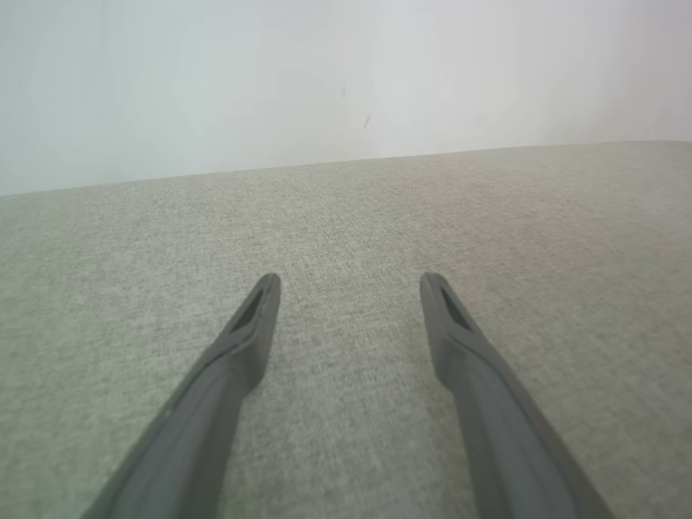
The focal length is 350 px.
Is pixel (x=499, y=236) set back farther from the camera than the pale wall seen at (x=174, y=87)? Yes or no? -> no
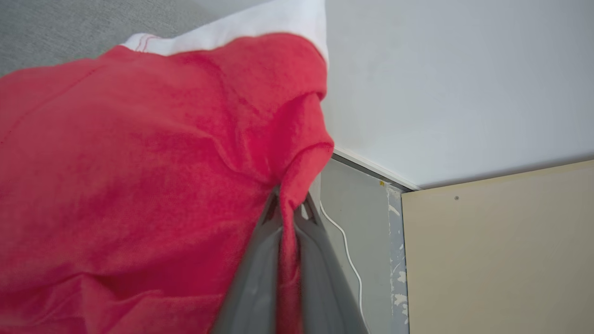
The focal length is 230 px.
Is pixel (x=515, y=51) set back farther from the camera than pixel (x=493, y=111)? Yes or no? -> no
